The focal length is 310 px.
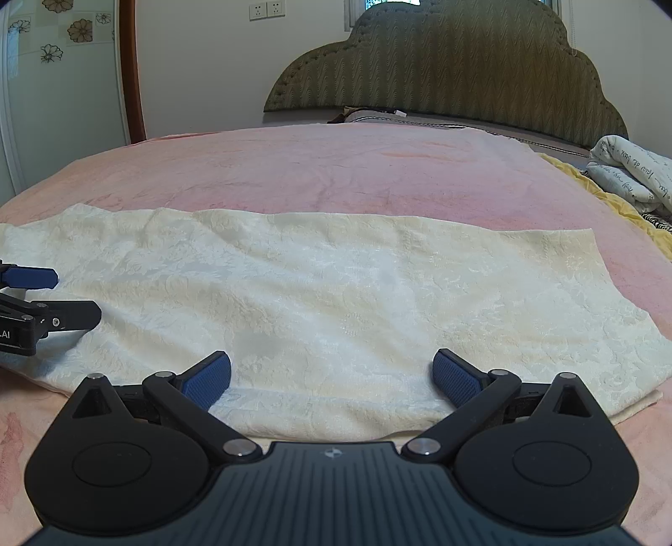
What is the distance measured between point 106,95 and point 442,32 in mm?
1654

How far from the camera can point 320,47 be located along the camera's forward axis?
44.63 inches

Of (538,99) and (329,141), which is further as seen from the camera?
(538,99)

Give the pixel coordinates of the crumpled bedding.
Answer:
[630, 177]

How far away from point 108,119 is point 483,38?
6.167ft

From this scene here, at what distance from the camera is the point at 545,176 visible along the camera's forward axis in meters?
0.40

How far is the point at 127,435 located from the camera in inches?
2.07

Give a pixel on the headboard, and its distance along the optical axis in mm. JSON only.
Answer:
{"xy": [453, 67], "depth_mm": 1141}

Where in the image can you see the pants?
(336, 294)

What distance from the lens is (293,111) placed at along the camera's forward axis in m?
1.33

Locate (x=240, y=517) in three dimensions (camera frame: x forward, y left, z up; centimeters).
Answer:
(3.9, 1.5, -3.8)

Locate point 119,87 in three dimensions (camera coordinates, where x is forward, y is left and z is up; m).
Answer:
(1.131, 1.150, 1.047)

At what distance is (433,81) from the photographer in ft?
3.91

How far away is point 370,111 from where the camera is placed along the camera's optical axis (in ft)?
3.92

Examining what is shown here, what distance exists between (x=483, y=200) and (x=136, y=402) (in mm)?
342

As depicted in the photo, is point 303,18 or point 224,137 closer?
point 224,137

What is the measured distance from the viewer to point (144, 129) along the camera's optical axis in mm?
1357

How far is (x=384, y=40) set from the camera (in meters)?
1.09

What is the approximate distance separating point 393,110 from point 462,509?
151.8 cm
